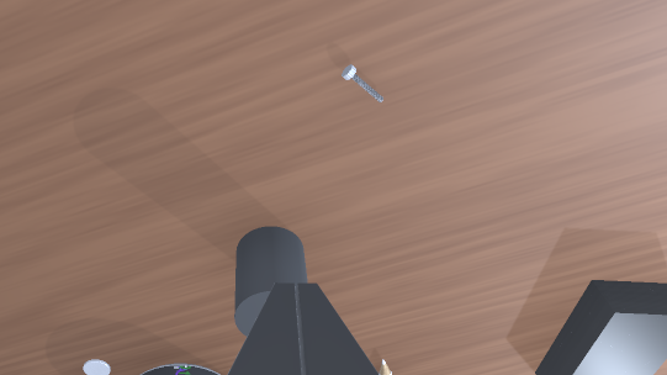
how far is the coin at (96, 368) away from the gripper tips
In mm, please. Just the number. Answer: 312
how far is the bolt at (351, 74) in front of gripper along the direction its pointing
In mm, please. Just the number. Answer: 152
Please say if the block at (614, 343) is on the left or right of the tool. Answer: right
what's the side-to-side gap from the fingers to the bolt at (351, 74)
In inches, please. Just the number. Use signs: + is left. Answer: -1.4
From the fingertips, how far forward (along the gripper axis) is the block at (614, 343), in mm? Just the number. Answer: 138
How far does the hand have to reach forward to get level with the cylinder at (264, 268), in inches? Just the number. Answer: 4.9
